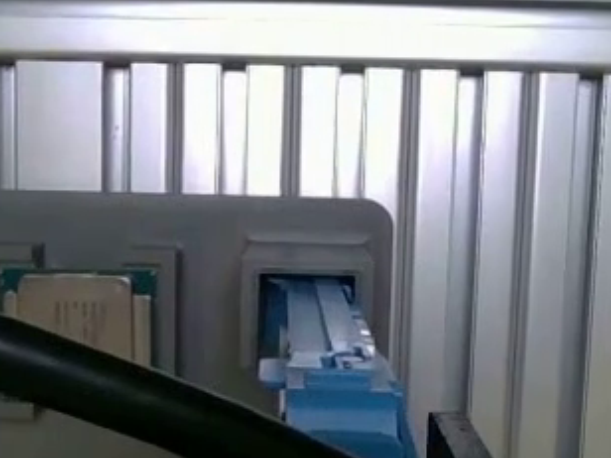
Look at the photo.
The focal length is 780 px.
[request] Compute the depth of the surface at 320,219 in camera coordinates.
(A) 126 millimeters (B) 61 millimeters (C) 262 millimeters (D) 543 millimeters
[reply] C
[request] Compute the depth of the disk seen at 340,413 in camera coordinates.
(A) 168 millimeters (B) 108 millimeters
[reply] B
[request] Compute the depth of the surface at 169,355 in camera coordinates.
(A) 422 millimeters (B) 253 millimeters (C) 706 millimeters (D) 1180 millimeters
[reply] B
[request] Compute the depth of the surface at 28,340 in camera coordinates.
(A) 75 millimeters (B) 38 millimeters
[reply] A
